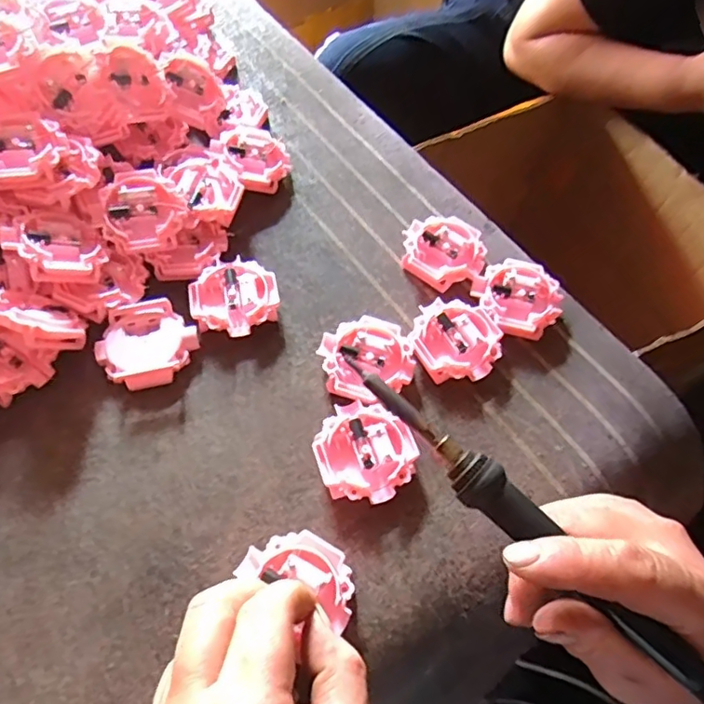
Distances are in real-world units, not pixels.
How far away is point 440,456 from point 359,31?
66.6 centimetres

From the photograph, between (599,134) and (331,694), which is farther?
(599,134)

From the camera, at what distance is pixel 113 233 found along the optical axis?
0.339 m

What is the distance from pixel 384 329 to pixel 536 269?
0.112 meters

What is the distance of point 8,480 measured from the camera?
293 millimetres

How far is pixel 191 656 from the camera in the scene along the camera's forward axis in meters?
0.206

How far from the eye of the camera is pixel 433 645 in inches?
10.65

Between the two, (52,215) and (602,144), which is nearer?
(52,215)

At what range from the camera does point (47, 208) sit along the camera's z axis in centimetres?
33.3

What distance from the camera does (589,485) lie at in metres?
0.309

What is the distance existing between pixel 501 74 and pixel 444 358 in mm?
664

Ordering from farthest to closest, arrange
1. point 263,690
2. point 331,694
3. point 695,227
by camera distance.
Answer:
point 695,227, point 331,694, point 263,690

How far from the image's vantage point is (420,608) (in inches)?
10.70

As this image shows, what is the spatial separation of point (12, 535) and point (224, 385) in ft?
0.420

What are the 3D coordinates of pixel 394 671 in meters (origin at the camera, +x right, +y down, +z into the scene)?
(0.020, 0.150, 0.263)

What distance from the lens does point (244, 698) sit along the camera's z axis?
190 millimetres

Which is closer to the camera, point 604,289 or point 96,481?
point 96,481

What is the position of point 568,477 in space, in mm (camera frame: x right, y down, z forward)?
(119, 69, 308)

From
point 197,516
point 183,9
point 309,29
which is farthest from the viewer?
point 309,29

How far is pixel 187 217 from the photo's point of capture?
0.352m

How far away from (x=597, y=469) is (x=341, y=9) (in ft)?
3.713

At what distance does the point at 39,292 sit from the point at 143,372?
8.4 centimetres

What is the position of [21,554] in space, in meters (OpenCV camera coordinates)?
(-0.161, 0.099, 0.275)
